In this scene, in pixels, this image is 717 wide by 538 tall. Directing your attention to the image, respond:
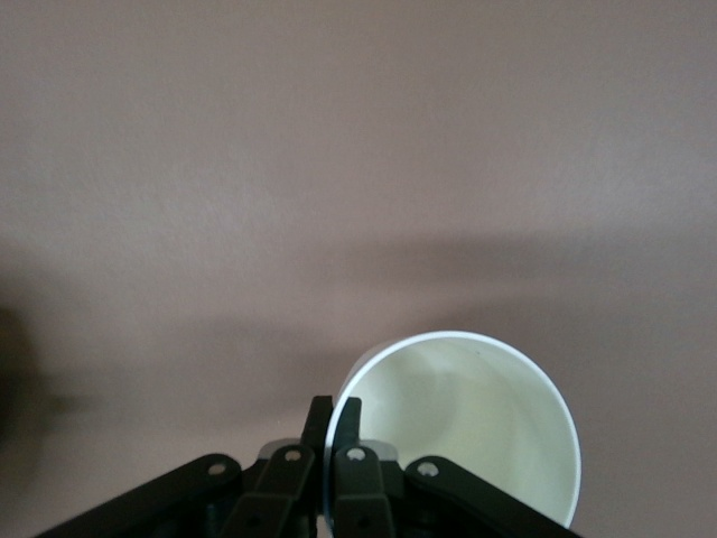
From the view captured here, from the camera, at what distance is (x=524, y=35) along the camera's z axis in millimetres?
278

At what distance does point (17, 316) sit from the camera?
0.924 feet

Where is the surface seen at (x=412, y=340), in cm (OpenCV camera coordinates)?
(1.7, 2.2, 14.6)

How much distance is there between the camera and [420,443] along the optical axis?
0.206 metres

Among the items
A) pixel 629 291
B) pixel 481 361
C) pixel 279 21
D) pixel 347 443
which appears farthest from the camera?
pixel 629 291

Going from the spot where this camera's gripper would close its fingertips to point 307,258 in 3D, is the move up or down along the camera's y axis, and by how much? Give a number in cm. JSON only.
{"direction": "up", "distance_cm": 7.2}

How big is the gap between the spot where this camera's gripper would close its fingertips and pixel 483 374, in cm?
7.1

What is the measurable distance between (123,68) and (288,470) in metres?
0.272

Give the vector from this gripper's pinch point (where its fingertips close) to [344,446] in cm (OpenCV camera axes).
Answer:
(0.5, -1.2, -3.9)

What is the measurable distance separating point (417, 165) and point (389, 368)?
5.55 inches

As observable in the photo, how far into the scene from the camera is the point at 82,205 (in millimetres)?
277

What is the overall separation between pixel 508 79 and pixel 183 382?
0.960ft

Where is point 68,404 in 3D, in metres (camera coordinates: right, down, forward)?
(-0.196, 0.087, 0.287)

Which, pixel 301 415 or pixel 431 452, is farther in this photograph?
pixel 301 415

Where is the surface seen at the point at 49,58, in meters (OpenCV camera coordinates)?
(-0.194, -0.134, 0.268)

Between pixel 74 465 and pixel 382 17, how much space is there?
35.9 centimetres

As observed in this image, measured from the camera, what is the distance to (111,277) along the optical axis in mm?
282

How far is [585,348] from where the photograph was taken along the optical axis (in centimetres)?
29.7

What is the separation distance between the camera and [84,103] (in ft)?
0.890

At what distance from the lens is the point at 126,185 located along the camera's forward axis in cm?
27.7

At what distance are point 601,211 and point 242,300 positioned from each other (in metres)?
0.247

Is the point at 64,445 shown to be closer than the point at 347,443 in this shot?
No

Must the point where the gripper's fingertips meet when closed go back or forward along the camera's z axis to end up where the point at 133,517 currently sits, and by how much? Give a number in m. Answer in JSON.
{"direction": "back", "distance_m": 0.070}

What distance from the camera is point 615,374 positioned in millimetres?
299

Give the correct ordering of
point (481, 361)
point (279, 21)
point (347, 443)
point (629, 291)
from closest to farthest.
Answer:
1. point (347, 443)
2. point (481, 361)
3. point (279, 21)
4. point (629, 291)

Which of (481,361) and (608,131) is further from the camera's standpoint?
(608,131)

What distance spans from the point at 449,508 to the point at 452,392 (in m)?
0.103
